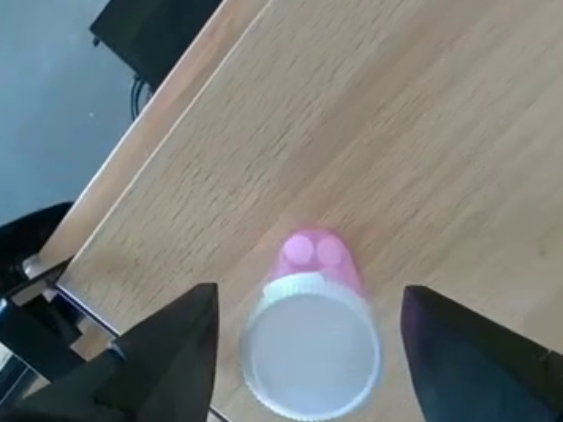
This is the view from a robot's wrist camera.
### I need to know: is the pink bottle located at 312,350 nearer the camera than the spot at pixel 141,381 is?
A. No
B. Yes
A.

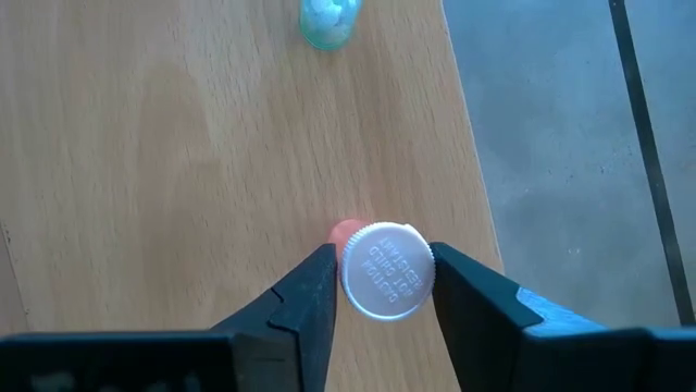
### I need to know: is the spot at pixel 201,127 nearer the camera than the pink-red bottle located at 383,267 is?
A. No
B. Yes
A.

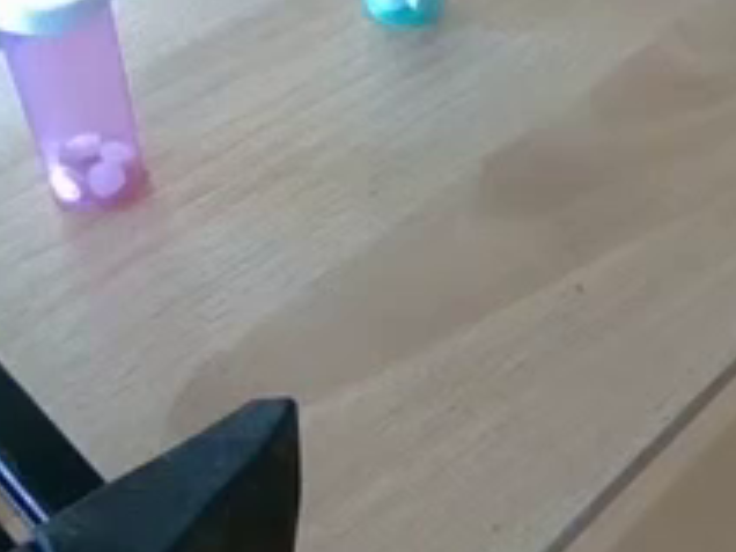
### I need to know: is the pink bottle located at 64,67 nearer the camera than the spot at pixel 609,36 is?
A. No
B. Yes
B.

